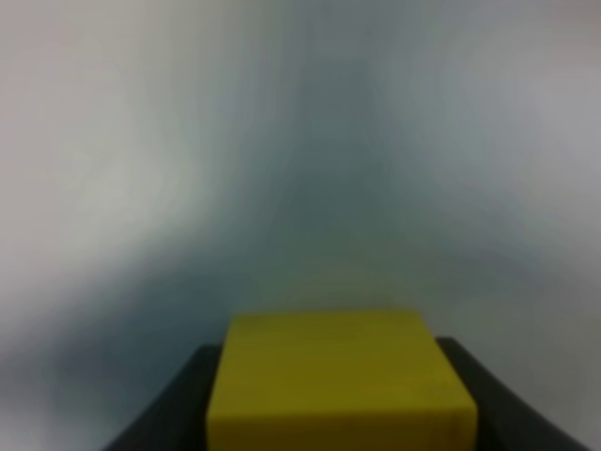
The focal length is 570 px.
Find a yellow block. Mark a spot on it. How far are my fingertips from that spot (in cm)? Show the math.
Where the fingertips would meet: pixel (314, 368), depth ~ 12.0 cm
Yellow block: pixel (349, 381), depth ~ 10.8 cm
Ahead = object depth - fingertip depth = 10.8 - 12.0 = -1.2 cm
Right of the fingertips ~ 0.6 cm
Down from the fingertips ~ -0.1 cm
Straight-line distance = sqrt(ahead**2 + right**2 + down**2) = sqrt((-1.2)**2 + 0.6**2 + (-0.1)**2) = 1.3 cm
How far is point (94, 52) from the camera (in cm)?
11.4
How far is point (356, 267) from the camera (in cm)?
12.8
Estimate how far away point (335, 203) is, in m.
0.12
